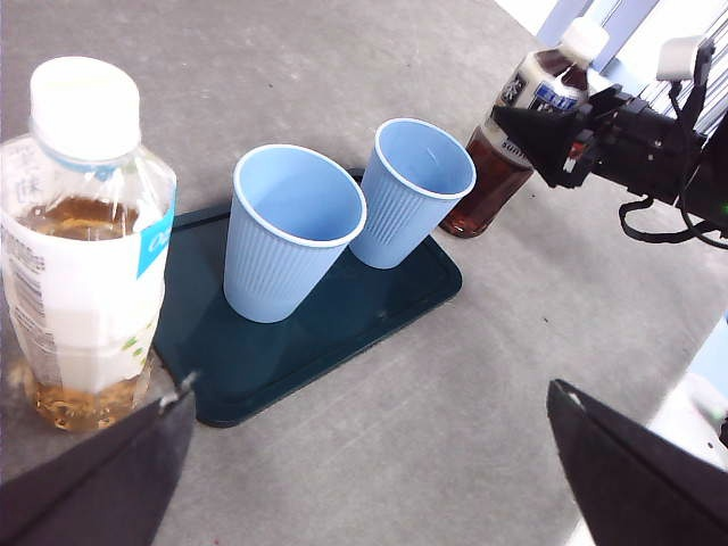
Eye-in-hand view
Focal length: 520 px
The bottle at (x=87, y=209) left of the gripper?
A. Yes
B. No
A. Yes
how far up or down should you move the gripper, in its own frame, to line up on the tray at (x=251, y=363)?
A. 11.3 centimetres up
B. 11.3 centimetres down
B. 11.3 centimetres down
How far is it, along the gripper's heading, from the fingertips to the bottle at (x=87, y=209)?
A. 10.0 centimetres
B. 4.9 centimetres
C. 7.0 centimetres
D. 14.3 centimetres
C. 7.0 centimetres
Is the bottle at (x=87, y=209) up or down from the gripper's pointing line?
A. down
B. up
B. up
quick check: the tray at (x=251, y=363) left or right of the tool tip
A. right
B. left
B. left
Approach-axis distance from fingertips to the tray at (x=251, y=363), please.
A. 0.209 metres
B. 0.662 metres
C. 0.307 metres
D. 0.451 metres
A. 0.209 metres
